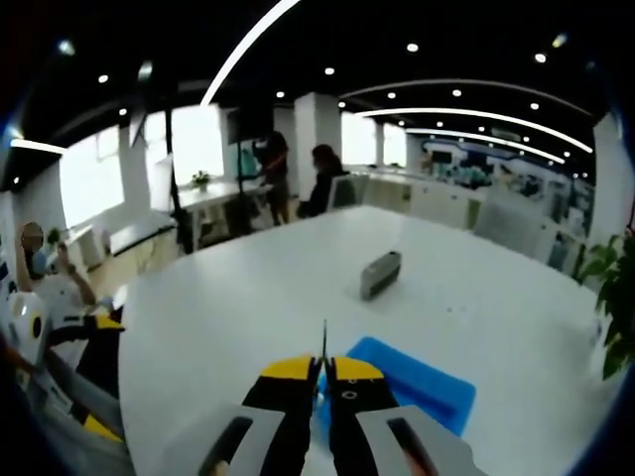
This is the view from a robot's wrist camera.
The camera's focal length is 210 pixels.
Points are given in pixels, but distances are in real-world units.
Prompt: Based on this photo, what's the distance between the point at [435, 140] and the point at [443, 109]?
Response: 1.63 metres

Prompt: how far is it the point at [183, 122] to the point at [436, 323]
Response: 4.63 metres

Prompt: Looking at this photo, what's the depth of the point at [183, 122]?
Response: 2.82 metres

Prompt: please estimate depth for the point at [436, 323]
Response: 0.33 metres

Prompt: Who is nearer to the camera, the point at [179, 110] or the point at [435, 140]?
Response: the point at [179, 110]

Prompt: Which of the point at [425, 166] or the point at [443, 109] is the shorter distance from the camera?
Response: the point at [443, 109]

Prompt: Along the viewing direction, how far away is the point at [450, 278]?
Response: 0.46 metres

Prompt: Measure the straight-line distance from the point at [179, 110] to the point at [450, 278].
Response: 4.71 metres

